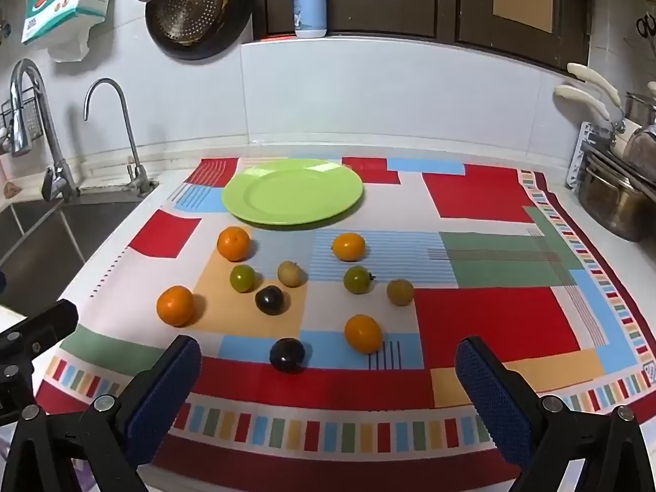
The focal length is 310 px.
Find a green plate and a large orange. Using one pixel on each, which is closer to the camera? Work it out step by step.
Green plate: pixel (288, 191), depth ≈ 49.0 cm
Large orange: pixel (364, 333), depth ≈ 24.7 cm
Depths: 24.7 < 49.0
Closer: large orange
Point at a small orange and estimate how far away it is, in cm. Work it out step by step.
Location: (233, 240)
Opposite edges: (230, 260), (235, 226)
Span in the image = √((235 - 230)² + (260 - 226)²) = 34 px
Actual span ≈ 4.0 cm
Depth = focal length × actual span / span in the image = 310 × 4.0 / 34 = 36.5 cm
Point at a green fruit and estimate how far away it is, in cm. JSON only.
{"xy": [358, 279], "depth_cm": 30.5}
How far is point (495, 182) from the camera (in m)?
0.523
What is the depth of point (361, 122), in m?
0.548
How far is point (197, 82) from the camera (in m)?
0.507
